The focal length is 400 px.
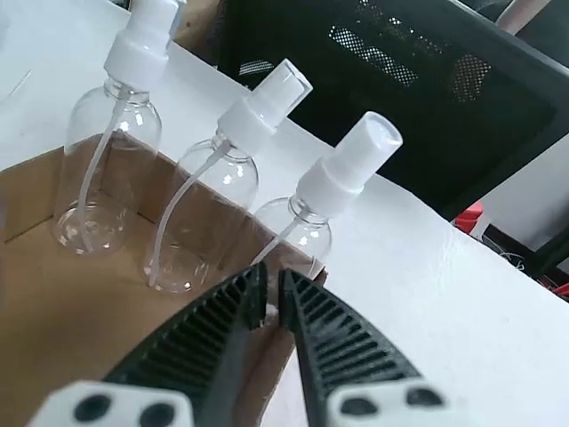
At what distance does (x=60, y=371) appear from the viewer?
206 millimetres

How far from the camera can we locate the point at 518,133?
492mm

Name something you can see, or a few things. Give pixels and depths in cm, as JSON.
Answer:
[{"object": "black crate", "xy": [428, 97], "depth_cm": 52.1}, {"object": "back-row bottles", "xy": [208, 205], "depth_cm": 21.3}]

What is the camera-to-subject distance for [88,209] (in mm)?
233

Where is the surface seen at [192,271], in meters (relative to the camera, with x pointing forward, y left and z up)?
(0.253, 0.063, -0.037)

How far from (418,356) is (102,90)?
10.90 inches

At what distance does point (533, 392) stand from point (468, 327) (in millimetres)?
72

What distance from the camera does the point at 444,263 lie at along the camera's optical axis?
418 millimetres

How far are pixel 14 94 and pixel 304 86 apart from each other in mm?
266

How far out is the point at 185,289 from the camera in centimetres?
26.0

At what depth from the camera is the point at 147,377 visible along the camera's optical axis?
0.281 ft

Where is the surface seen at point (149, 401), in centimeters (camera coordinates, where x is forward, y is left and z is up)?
(7.5, 2.6, -3.5)

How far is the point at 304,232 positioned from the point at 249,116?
6.0cm

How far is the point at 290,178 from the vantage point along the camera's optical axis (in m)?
0.409

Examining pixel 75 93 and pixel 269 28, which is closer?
pixel 75 93

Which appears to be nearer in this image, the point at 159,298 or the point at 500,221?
the point at 159,298

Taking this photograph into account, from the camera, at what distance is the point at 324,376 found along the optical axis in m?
0.087

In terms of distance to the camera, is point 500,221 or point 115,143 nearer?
point 115,143
